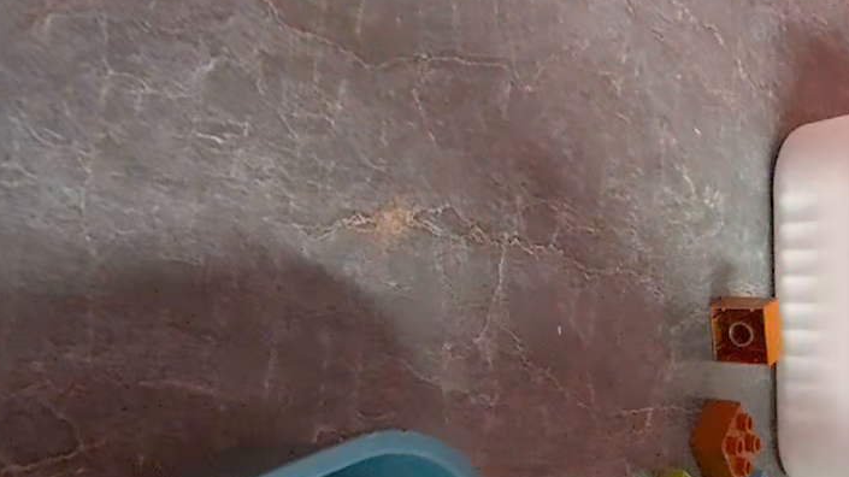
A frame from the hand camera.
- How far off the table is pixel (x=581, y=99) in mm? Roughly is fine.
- 0 mm.
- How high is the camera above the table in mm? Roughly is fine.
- 209 mm.
